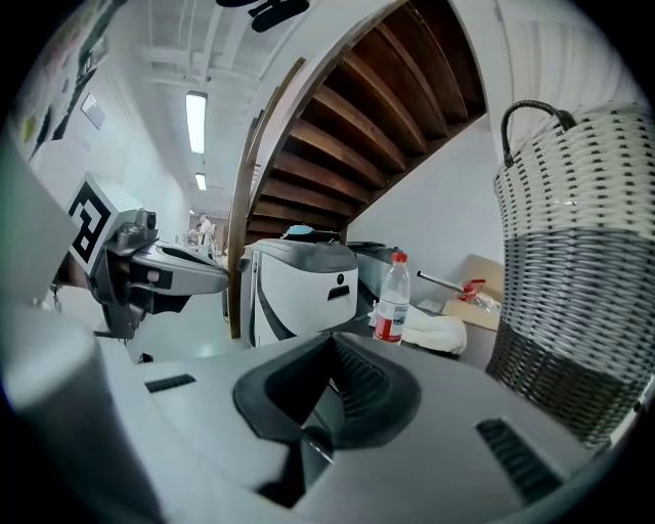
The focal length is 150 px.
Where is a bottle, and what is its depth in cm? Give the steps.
Position in the image: (394, 295)
Edges: (381, 294), (408, 299)
Size in the image = sqrt((408 - 381)^2 + (299 - 294)^2) = 27 px
Physical size: about 5.7 cm
Depth = focal length * physical size / size in the image = 150 * 5.7 / 27 = 31.7 cm
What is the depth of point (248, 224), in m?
1.466
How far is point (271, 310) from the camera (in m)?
0.640
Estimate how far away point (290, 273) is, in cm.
60.3
